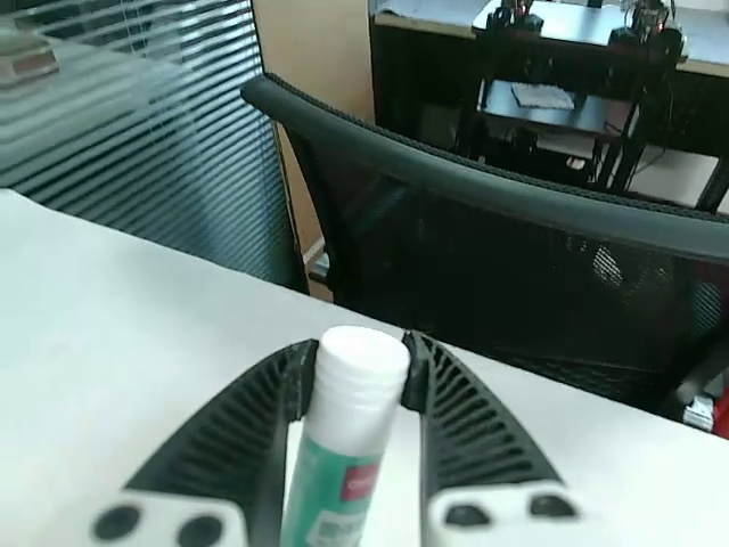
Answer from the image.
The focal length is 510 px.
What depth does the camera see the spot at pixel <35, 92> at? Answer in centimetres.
The estimated depth of the spot at pixel <35, 92> from the camera is 71.3 cm.

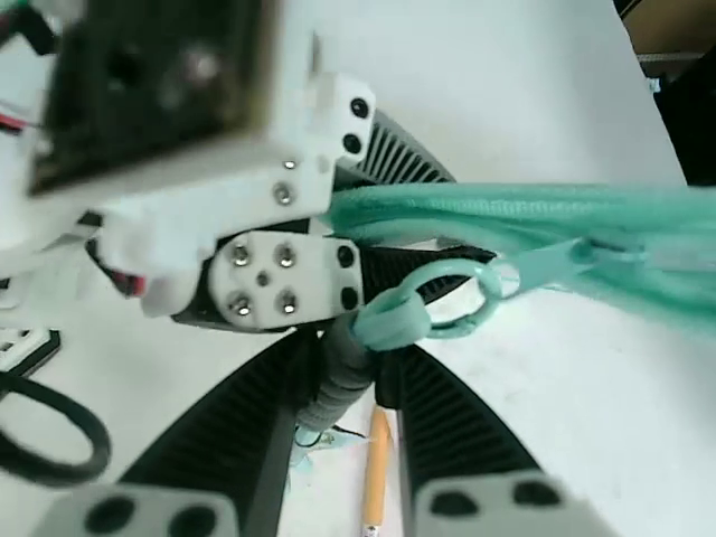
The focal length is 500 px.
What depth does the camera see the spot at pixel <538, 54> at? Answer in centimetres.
The estimated depth of the spot at pixel <538, 54> from the camera is 39.1 cm.

